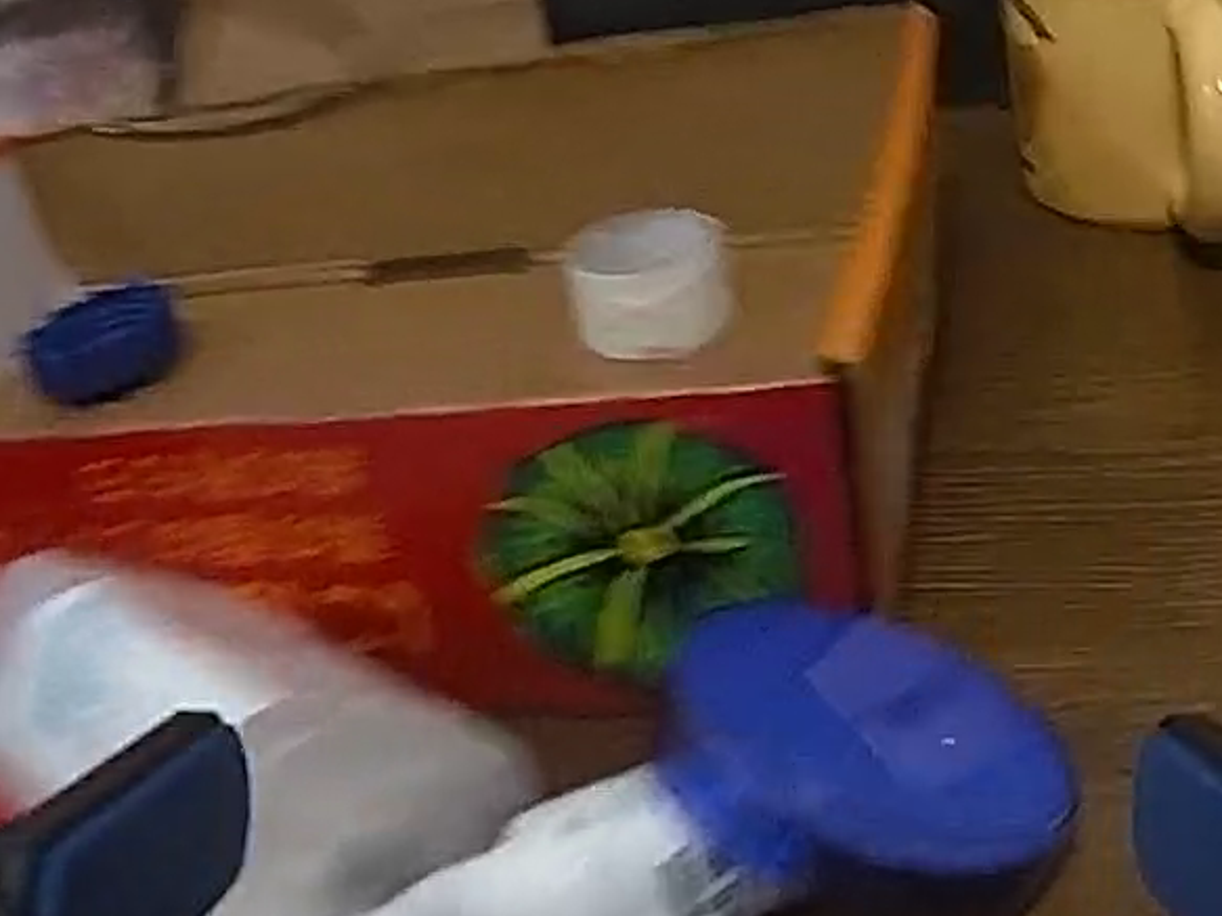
(1) Can you tell whether the small white cap at pixel (644, 277) is broader than 8 cm?
Solution: no
(2) Ignore everything else; how wide is the blue cap at pixel (854, 740)? Give it in cm. Leave out the unit.
Solution: 6.0
